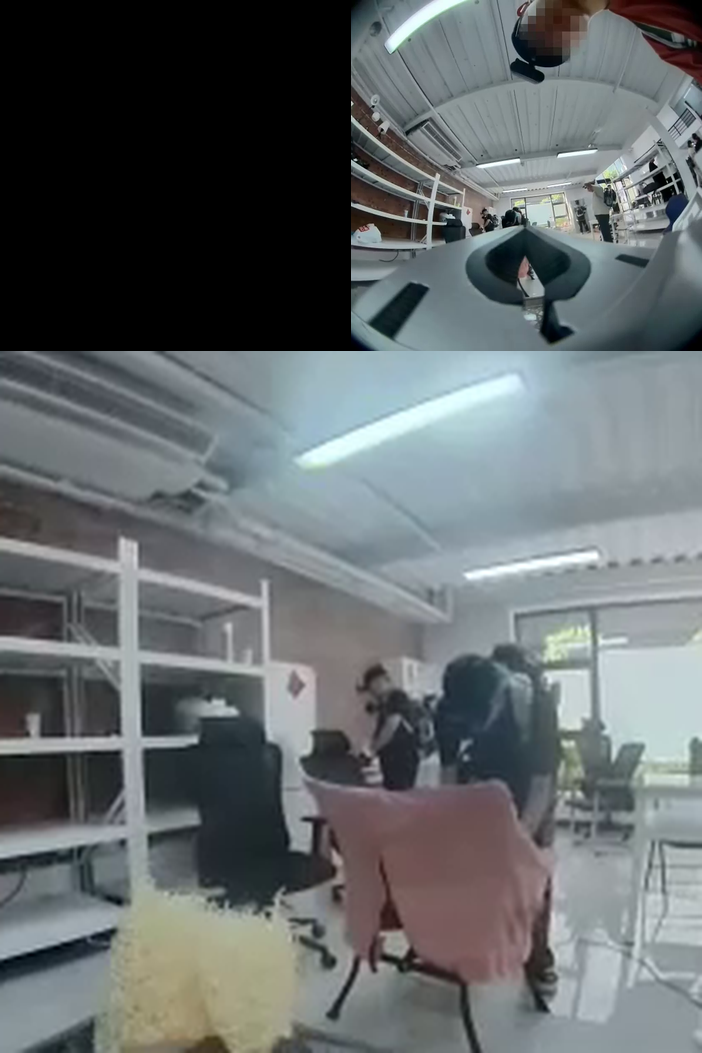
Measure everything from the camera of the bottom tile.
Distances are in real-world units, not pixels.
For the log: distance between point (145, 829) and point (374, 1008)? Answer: 1.33 m.
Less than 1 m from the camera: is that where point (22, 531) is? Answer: No.
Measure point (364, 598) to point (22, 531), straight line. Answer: 3.42 m.
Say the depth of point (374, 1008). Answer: 1.75 m.
